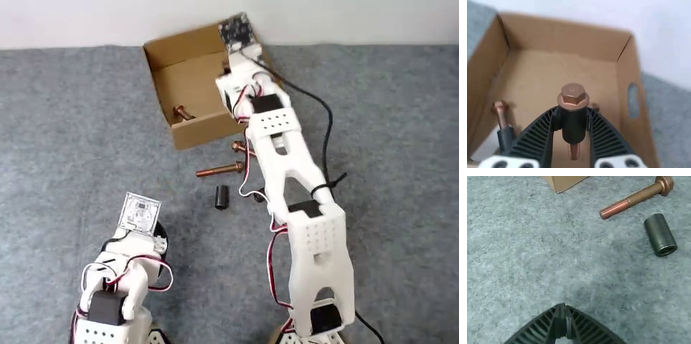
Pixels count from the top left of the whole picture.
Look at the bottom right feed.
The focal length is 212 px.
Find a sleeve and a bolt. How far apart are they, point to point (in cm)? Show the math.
Sleeve: pixel (660, 234), depth ≈ 18.0 cm
Bolt: pixel (637, 196), depth ≈ 20.5 cm
Gap in the image plane ≈ 4.3 cm
Depth gap = 20.5 - 18.0 = 2.5 cm
Total distance = √(gap in the image plane² + depth gap²) = √(4.3² + 2.5²) = 5.0 cm
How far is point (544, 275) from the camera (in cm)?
19.1
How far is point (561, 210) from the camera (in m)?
0.220
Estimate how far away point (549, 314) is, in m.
0.122
